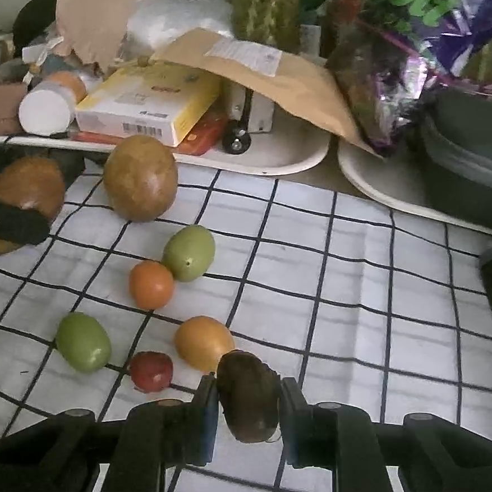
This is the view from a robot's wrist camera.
Input: Suppose a robot must pull the green fruit @ [80, 341], not push it, so it ends up further off-centre in the image. Which side of the green fruit @ [80, 341] should the gripper hold, right or left?
Output: Left.
Input: Where, right or left, would the green fruit @ [80, 341] be in a top-bottom flipped copy of the picture?
Output: Left.
Input: Scanning this image left to right, as in English, would you reach the orange @ [152, 283] before or after the centre?
Output: Before.
